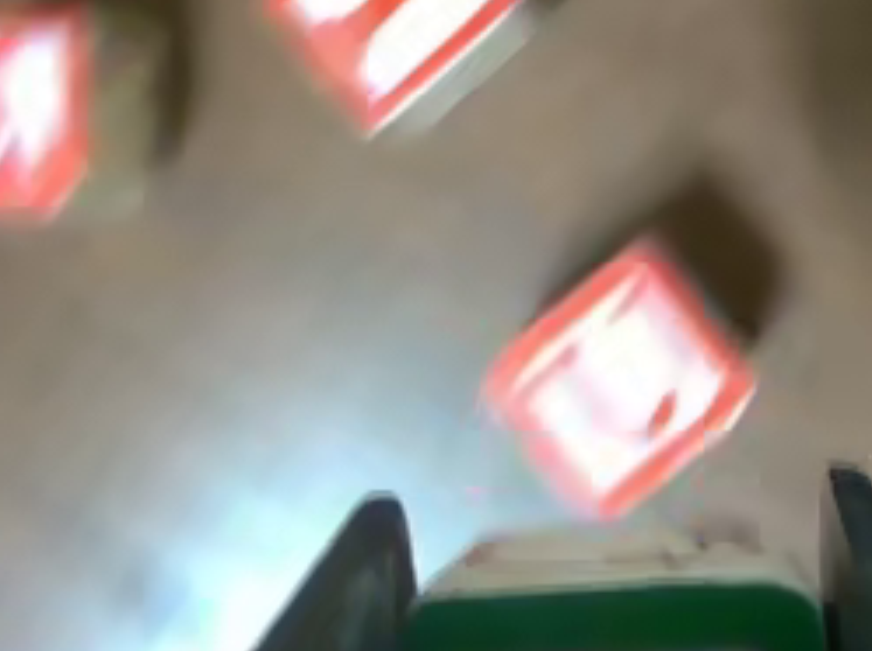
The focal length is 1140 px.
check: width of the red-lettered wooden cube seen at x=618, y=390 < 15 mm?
No
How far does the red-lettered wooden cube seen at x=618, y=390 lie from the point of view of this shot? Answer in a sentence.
Along the camera's viewing axis, the red-lettered wooden cube seen at x=618, y=390 is 175 mm out.
